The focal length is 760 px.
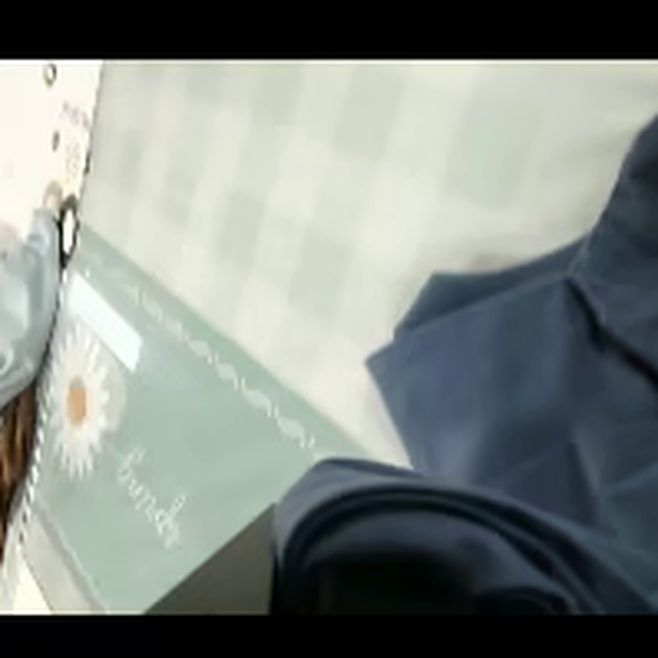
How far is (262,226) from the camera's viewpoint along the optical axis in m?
0.427

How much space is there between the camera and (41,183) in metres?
0.698

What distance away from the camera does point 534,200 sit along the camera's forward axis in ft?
0.956

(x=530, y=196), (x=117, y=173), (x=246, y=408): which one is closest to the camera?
(x=530, y=196)

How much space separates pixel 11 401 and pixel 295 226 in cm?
42.3

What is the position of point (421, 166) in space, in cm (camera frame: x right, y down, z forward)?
(4.0, -7.0, 33.6)

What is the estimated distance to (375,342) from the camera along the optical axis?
1.161 ft

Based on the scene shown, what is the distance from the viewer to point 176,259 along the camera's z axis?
19.79 inches

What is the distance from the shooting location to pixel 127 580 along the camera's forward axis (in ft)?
1.797

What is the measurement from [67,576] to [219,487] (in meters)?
0.271

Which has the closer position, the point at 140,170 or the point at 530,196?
the point at 530,196

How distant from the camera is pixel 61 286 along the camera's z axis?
66.4 cm

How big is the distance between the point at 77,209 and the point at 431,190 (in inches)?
15.81

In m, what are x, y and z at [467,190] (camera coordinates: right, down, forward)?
(0.056, -0.056, 0.316)

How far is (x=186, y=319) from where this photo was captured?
490 millimetres

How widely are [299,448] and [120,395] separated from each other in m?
0.222

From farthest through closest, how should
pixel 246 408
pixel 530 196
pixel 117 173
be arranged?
pixel 117 173 > pixel 246 408 > pixel 530 196

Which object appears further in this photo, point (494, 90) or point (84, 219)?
point (84, 219)

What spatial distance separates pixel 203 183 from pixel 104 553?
0.304 metres

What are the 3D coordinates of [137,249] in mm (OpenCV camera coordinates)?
(-139, -58, 549)

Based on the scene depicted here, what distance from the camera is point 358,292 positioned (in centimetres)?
36.4

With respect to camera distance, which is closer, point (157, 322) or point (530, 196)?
point (530, 196)
